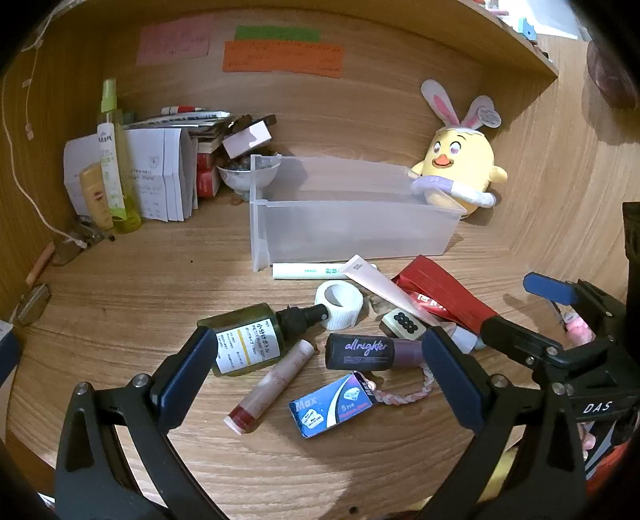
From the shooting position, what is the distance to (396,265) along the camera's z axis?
0.919 ft

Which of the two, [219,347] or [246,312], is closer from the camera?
[219,347]

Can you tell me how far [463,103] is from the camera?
0.392m

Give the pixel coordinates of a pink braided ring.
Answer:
(404, 394)

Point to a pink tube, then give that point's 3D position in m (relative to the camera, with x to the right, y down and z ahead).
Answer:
(391, 294), at (0.063, 0.031, 0.207)

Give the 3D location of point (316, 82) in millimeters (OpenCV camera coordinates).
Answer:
(-6, -310, 352)

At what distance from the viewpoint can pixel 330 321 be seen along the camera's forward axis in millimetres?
192

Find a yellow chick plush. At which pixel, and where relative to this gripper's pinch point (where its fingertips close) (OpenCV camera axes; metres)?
[460,168], offset (0.241, -0.189, 0.219)

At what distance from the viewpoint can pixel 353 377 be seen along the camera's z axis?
0.145 metres

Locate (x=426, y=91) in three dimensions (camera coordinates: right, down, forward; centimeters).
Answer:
(21.0, -33.0, 36.8)

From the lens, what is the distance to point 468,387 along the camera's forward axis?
0.062 metres

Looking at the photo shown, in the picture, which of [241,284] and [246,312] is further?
[241,284]

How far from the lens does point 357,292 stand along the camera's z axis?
204 mm

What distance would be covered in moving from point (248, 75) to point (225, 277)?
345mm

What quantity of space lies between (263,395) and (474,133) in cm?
49.0

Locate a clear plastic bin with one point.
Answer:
[352, 223]

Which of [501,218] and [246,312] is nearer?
[246,312]

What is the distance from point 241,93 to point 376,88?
0.809 feet

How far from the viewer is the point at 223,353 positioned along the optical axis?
13.4 centimetres

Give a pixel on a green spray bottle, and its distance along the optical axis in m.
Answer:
[248,343], 0.141 m

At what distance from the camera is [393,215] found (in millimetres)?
245

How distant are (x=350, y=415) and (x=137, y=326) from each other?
0.187 metres

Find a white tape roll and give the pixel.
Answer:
(338,304)
